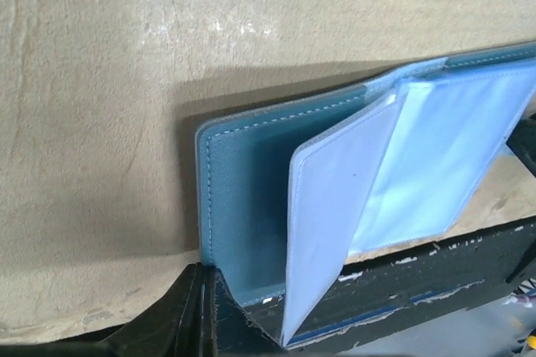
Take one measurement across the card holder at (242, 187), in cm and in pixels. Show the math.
Physical size: about 14.3 cm
Opposite edges: (204, 262), (507, 47)
Apparent size = sqrt((507 - 204)^2 + (262 - 47)^2) = 372 px
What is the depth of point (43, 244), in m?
0.126
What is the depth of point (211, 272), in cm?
13.3
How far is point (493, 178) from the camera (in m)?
0.217
